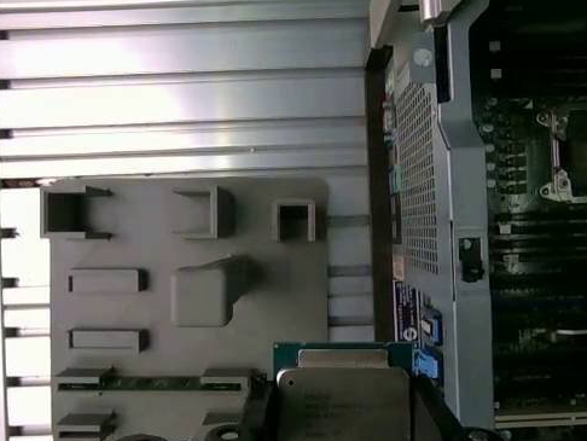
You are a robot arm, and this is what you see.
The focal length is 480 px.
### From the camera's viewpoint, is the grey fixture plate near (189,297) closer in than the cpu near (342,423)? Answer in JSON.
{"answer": false}

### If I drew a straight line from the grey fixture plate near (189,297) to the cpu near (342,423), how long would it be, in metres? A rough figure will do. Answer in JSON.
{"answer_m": 0.11}

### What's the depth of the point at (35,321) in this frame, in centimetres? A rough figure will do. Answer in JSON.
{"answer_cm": 39}

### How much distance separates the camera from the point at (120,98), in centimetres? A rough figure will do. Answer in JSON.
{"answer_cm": 39}

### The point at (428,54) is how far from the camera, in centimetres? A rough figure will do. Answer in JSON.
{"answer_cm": 23}

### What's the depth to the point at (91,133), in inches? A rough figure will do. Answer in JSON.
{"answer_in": 15}

